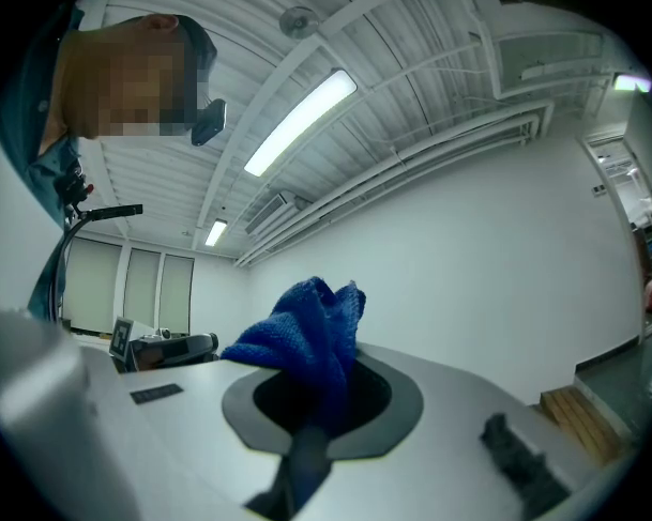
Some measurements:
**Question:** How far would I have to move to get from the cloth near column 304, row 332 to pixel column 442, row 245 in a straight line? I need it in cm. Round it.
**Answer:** 176 centimeters

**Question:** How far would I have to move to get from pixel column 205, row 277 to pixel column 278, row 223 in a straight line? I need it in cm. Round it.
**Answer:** 278 centimeters

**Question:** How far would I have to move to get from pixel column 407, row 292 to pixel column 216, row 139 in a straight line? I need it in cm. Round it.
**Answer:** 260 centimeters

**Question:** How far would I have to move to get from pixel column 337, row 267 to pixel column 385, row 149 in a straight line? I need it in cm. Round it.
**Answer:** 164 centimeters

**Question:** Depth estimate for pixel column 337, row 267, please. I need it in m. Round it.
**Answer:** 2.28 meters

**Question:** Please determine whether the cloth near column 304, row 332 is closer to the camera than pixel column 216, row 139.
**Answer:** yes

